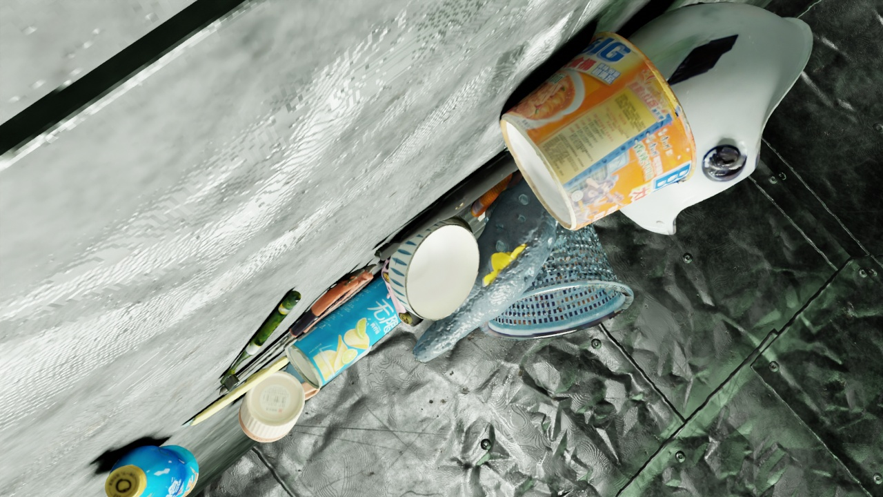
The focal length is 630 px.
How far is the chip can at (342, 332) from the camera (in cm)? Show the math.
Edges: (287, 370), (388, 291)
Physical size across the view ≈ 17.2 cm
Size in pixels = √((388 − 287)² + (370 − 291)²) = 128 px
Depth = focal length × physical size / size in pixels = 630 × 17.2 / 128 = 84.7 cm
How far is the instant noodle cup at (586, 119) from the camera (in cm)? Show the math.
Edges: (527, 183), (669, 85)
Physical size across the view ≈ 15.2 cm
Size in pixels = √((669 − 527)² + (183 − 85)²) = 173 px
Depth = focal length × physical size / size in pixels = 630 × 15.2 / 173 = 55.4 cm
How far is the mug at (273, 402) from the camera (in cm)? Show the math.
Edges: (291, 374), (251, 439)
Physical size across the view ≈ 10.8 cm
Size in pixels = √((291 − 251)² + (439 − 374)²) = 76 px
Depth = focal length × physical size / size in pixels = 630 × 10.8 / 76 = 89.5 cm
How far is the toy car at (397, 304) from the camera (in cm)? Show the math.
Edges: (384, 262), (418, 324)
Physical size across the view ≈ 9.1 cm
Size in pixels = √((418 − 384)² + (324 − 262)²) = 71 px
Depth = focal length × physical size / size in pixels = 630 × 9.1 / 71 = 80.7 cm
